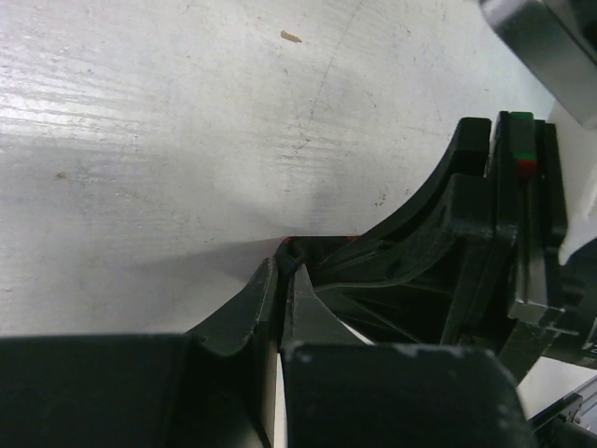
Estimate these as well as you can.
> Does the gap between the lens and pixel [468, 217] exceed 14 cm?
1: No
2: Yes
1
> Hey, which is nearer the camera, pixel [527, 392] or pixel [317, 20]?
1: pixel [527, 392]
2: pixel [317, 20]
2
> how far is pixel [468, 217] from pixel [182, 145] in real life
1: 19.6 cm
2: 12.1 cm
2
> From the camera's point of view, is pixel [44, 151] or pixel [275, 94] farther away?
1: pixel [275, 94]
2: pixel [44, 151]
1
